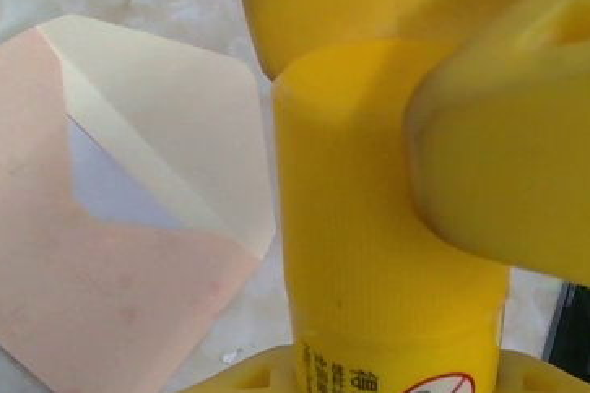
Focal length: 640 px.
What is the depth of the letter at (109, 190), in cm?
30.3
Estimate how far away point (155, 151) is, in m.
0.324
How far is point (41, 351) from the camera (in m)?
0.258
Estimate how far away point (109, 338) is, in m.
0.277
